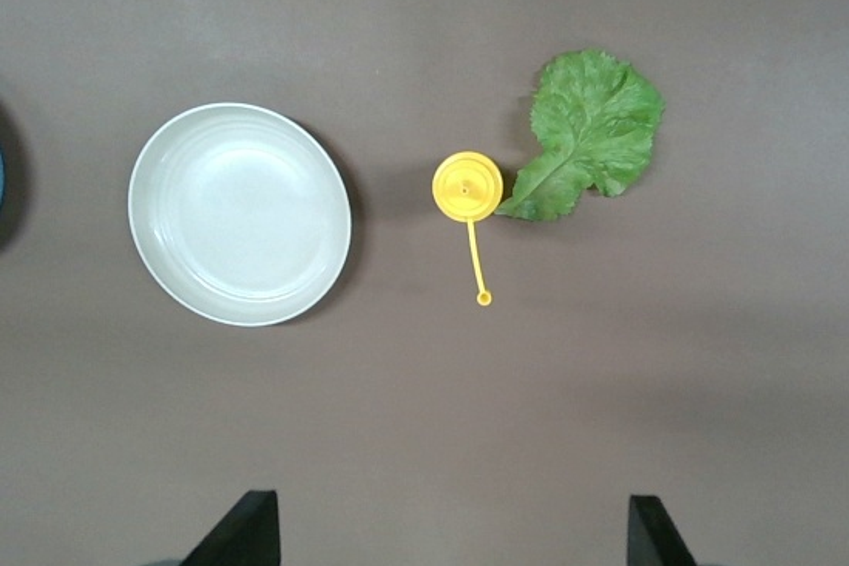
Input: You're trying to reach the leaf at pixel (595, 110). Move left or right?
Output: Right
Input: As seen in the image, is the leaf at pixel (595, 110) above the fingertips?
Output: Yes
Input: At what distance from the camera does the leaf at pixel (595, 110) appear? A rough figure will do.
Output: 52 cm
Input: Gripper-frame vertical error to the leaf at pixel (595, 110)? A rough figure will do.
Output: Up: 17 cm
